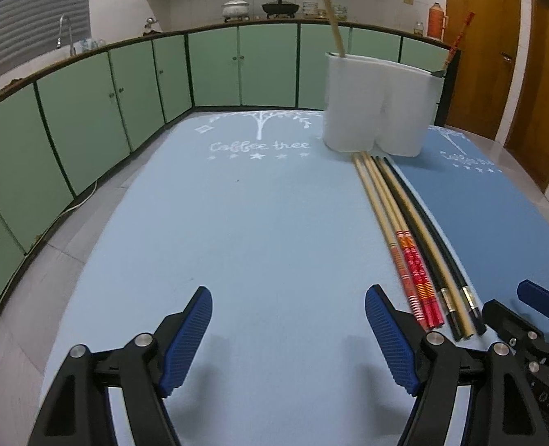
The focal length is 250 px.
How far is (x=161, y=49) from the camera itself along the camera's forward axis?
1.361 metres

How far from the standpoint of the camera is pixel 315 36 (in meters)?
1.385

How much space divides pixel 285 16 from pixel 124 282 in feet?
7.201

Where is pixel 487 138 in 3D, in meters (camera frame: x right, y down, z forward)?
(2.258, -0.911, 1.837)

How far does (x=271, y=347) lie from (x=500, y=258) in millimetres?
225

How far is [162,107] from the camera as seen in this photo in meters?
1.594

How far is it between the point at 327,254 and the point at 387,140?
20.7 centimetres

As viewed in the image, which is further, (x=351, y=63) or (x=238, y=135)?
(x=238, y=135)

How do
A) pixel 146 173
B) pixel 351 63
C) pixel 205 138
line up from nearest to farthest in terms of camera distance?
pixel 351 63 → pixel 146 173 → pixel 205 138

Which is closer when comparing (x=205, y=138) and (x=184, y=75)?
(x=205, y=138)

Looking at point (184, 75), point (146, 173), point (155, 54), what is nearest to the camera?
point (146, 173)

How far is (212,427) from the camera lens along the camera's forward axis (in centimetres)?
9.7

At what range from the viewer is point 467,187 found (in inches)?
9.97

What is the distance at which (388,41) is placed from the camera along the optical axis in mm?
1257

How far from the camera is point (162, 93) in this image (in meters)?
1.541

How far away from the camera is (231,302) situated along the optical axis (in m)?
0.157

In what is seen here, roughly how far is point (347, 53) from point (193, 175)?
1722 mm

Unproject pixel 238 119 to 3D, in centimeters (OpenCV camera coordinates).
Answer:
(-6.1, -17.0, 38.6)

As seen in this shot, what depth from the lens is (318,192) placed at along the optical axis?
0.241m

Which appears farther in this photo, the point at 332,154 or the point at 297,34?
the point at 297,34

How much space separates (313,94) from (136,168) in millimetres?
1352

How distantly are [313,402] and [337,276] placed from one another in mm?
89

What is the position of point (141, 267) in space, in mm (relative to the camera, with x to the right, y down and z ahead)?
(-106, 35, 177)
